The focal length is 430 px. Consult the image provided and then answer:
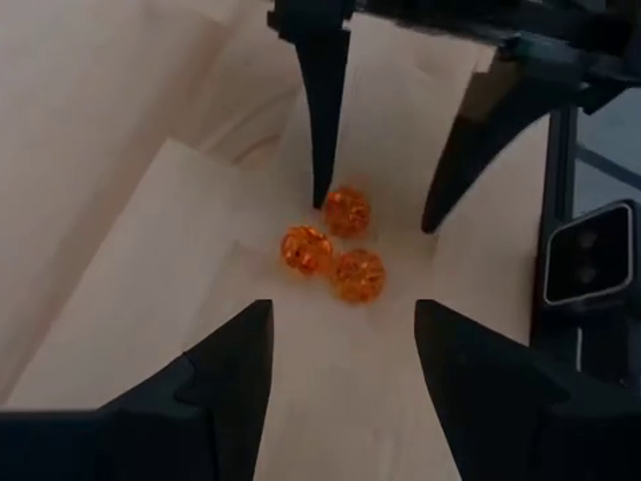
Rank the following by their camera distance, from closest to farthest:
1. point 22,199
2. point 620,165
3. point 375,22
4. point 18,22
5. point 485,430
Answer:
1. point 485,430
2. point 22,199
3. point 18,22
4. point 375,22
5. point 620,165

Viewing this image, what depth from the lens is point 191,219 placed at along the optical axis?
0.19 meters

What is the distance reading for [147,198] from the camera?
0.18m

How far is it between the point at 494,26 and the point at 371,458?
17.2cm

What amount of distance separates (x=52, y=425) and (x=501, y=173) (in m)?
0.26

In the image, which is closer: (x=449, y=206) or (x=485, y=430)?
(x=485, y=430)

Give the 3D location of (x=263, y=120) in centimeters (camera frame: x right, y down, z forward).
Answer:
(-2.9, -6.0, 21.7)

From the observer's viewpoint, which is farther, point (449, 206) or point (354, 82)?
point (354, 82)

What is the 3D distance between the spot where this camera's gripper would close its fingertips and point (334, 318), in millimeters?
81

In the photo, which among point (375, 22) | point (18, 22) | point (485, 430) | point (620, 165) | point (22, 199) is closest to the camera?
point (485, 430)

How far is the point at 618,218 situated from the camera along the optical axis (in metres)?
0.19

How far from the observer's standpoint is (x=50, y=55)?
7.77 inches

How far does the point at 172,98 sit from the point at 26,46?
6.9cm

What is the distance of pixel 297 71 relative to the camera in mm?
236

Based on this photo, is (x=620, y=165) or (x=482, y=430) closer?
(x=482, y=430)

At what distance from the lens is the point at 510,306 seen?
0.22 m

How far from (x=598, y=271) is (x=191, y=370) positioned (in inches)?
7.37

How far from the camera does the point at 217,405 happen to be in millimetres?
61

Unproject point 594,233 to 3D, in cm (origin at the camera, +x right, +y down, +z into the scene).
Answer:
(12.5, -0.3, 19.9)

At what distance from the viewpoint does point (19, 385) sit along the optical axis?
14.7cm

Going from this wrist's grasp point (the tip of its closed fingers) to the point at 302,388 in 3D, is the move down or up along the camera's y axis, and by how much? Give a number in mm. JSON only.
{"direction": "down", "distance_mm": 39}

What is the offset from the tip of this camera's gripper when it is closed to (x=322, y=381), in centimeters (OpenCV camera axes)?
(-0.7, 3.8, 6.8)

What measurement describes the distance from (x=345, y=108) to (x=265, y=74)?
0.05m

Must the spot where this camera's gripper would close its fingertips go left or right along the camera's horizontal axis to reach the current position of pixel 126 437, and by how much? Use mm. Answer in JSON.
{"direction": "left", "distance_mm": 24}

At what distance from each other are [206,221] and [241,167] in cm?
3.2

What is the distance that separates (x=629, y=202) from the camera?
0.622 feet

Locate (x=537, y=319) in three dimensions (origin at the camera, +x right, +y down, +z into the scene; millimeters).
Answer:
(108, 40, 218)
